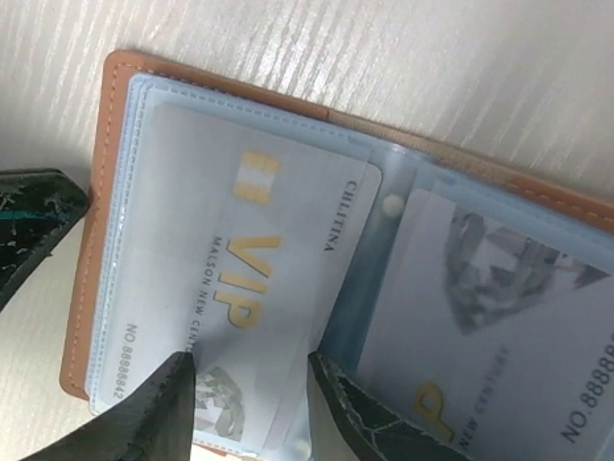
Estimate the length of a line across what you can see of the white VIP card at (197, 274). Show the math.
Real size ≈ 5.7 cm
Edges: (118, 250), (326, 315)
Size in pixels = √((326 − 118)² + (315 − 250)²) = 218 px
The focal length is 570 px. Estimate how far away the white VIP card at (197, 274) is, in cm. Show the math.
Distance = focal length × real size ÷ size in pixels = 570 × 5.7 ÷ 218 = 14.9 cm
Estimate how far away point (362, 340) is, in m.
0.141
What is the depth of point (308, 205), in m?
0.134
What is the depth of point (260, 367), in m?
0.150
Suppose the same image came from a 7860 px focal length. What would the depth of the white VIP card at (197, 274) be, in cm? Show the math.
Distance = focal length × real size ÷ size in pixels = 7860 × 5.7 ÷ 218 = 205.5 cm
